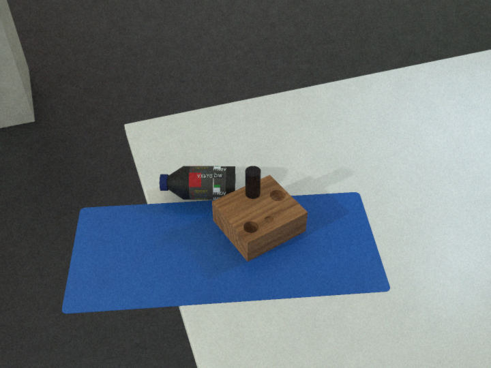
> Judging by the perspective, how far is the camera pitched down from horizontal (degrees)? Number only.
44
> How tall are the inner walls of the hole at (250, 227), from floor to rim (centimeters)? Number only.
2
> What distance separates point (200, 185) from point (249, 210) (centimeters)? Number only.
10
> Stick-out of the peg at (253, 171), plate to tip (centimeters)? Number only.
5
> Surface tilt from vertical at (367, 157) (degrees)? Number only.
90
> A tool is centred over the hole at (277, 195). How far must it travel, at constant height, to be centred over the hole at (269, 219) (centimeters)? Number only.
6
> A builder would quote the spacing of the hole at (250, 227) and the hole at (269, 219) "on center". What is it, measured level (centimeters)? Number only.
3
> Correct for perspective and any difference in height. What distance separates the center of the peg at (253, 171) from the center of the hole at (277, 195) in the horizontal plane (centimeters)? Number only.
4
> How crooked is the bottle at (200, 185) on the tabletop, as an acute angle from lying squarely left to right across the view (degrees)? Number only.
1
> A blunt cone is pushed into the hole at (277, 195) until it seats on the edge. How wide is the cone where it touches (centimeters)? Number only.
3
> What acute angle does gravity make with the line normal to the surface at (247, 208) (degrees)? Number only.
0
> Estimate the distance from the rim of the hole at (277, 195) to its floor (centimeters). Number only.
1
